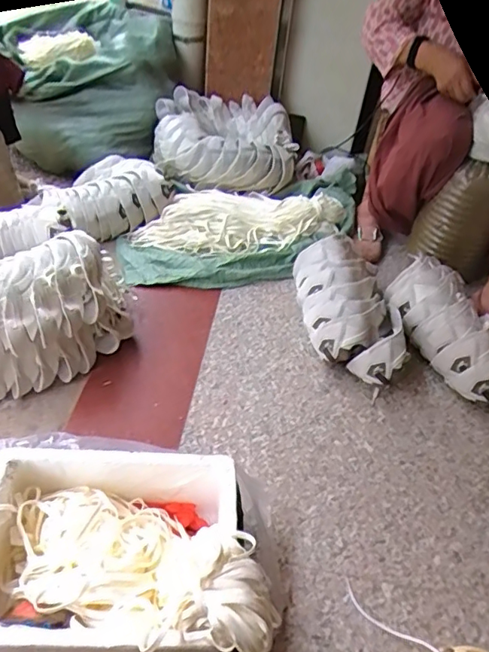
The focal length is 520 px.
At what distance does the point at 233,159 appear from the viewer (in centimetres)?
141.9

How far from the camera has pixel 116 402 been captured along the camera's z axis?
1.008 m

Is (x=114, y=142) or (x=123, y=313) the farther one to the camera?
(x=114, y=142)

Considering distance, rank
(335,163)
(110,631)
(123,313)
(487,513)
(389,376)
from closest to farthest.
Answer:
(110,631) < (487,513) < (389,376) < (123,313) < (335,163)

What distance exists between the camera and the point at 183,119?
1.438m

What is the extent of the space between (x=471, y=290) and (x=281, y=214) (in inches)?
20.57

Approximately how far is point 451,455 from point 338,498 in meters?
0.255

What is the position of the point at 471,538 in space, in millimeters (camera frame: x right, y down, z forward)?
(386, 361, 888)

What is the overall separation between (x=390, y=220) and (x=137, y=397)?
2.749 feet

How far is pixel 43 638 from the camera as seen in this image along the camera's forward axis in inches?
23.12

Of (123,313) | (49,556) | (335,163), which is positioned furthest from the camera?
(335,163)

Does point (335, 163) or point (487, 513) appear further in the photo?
point (335, 163)

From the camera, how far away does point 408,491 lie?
94.2 centimetres

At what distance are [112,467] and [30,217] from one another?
0.607 meters

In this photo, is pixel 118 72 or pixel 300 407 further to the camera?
pixel 118 72

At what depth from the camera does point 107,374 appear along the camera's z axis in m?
1.077

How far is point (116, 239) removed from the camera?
1416 mm

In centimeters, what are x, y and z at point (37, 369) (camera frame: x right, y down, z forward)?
(-42.1, 8.8, 106.4)

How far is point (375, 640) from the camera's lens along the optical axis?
762mm

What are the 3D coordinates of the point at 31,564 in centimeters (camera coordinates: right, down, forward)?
(-28.5, 31.9, 70.0)

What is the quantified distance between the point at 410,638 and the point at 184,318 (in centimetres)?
75.0

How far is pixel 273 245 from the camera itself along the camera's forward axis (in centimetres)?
136.6

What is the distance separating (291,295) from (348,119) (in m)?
0.724
